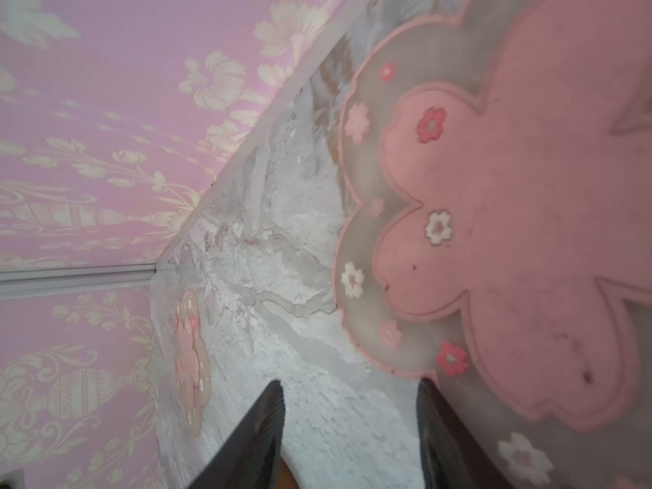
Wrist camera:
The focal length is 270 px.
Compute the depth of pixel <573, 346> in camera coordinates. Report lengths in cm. It's 6.3 cm away.
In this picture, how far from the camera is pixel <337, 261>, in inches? Depth: 5.2 in.
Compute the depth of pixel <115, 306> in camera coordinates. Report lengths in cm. Roughly 64.1 cm.
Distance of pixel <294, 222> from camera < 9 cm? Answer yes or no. No
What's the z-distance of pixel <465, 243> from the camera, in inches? That's 3.2 in.
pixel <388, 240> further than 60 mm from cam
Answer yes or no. Yes
